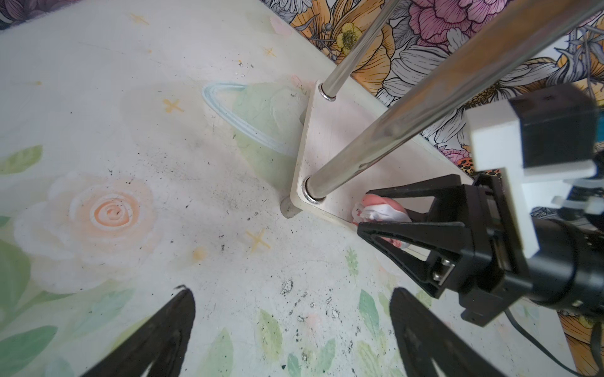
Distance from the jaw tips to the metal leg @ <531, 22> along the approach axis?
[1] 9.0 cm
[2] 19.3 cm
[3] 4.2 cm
[3]
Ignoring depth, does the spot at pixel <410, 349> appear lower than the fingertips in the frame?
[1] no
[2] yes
[2]
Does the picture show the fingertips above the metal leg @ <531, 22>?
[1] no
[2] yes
[1]
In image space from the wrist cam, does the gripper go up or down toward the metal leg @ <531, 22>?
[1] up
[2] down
[1]
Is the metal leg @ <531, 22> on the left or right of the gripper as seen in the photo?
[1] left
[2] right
[2]
